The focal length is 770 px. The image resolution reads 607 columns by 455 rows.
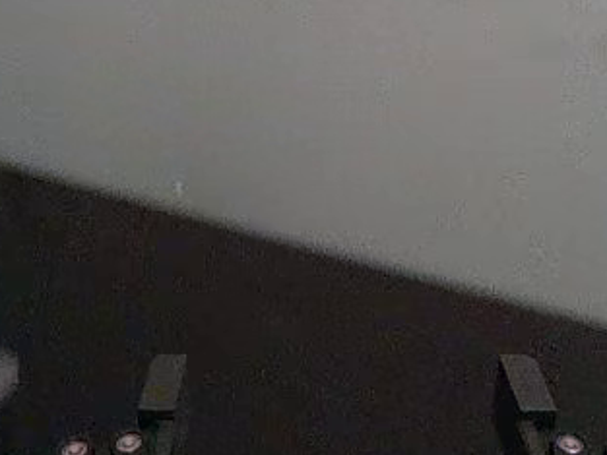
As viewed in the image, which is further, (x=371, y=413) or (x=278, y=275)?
(x=278, y=275)

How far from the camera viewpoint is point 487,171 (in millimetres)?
415

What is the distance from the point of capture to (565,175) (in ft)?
1.323

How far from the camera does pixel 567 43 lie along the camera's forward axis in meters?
0.370

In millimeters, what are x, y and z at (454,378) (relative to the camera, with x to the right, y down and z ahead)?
(72, 71, 374)

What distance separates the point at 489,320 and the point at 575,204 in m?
0.077

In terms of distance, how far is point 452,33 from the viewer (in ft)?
1.261

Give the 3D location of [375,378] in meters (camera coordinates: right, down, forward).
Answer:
(0.034, 0.070, 0.367)

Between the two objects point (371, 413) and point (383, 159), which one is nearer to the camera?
point (371, 413)

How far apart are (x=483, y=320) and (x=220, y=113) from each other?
0.618ft

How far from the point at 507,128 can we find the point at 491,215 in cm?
5.3

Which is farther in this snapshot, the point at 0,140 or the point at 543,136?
the point at 0,140

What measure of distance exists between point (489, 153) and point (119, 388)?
0.727 feet

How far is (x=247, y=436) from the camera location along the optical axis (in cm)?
32.9

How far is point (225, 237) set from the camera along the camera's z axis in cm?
45.2

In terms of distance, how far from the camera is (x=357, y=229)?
0.455 metres

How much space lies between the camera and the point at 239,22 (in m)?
0.415

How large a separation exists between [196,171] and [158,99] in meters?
0.050

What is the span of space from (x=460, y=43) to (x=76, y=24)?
0.740ft

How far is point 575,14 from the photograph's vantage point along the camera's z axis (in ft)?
1.189

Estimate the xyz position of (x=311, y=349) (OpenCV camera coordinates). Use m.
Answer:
(0.004, 0.058, 0.379)
